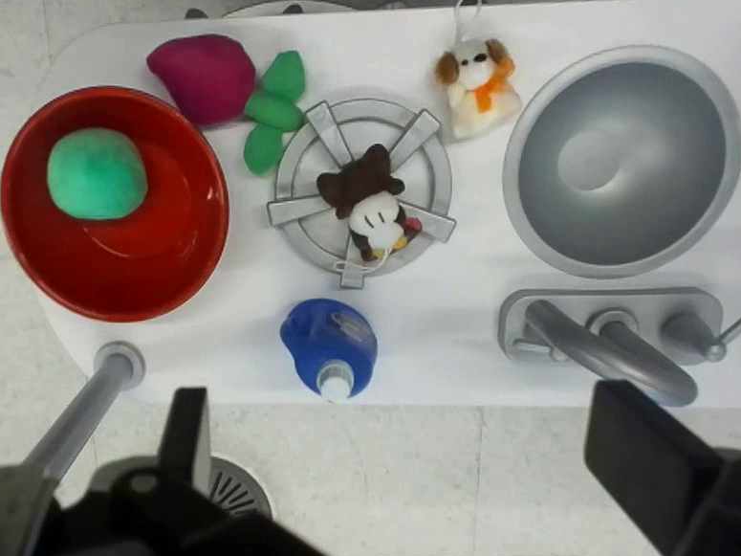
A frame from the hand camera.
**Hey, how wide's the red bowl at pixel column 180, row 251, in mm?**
I'd estimate 164mm.

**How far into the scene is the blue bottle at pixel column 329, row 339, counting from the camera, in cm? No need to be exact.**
I'd estimate 50cm.

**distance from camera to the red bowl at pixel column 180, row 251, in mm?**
Roughly 542mm.

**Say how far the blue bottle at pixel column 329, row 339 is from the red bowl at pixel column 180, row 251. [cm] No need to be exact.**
About 14cm.

